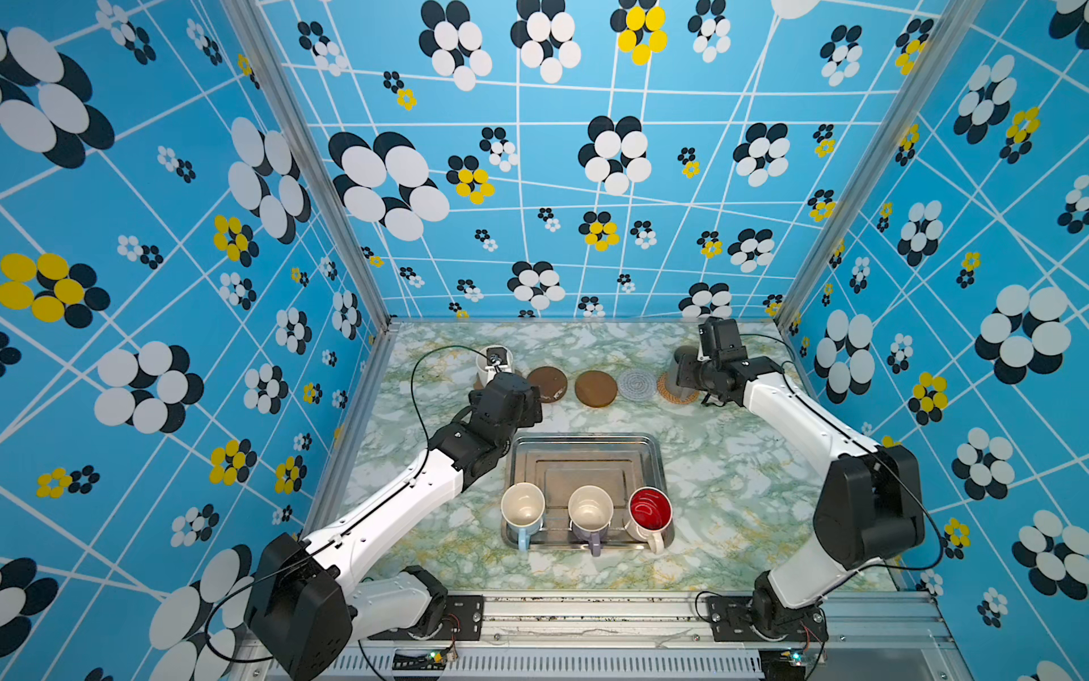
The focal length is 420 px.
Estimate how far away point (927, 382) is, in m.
0.786
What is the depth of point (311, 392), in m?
0.931
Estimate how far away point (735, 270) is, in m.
1.144
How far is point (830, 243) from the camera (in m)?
1.022
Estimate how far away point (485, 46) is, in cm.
75.7
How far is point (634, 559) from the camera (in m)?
0.822
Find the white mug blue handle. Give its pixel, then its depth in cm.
(523, 506), 86.9 cm
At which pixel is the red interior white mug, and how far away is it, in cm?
(650, 509), 85.9 cm
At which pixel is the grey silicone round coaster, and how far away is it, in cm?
(636, 385), 107.5 cm
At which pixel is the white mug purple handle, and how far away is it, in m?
(590, 509), 0.870 m
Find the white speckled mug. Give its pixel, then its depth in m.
(490, 361), 0.673 m
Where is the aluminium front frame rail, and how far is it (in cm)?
(544, 637), 73.9 cm
